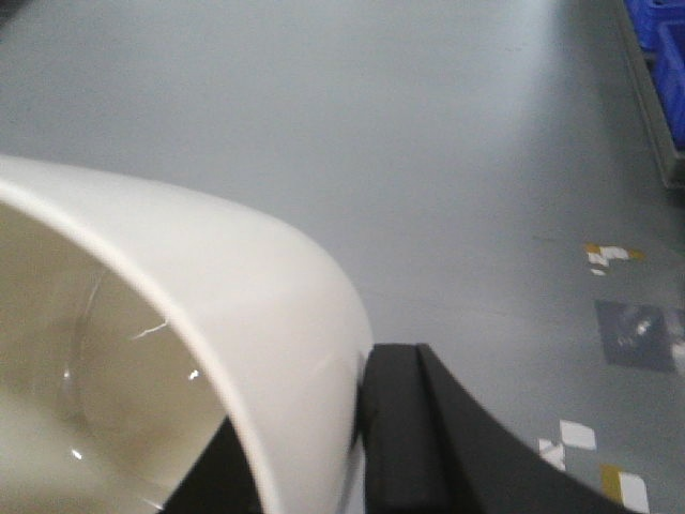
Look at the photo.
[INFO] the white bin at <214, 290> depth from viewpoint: 7.9 centimeters
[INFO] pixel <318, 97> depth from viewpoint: 186.4 centimeters
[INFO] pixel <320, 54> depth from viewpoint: 203.9 centimeters
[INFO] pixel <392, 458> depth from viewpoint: 8.3 centimeters
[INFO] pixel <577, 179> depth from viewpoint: 157.0 centimeters
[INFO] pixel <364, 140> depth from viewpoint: 171.3 centimeters
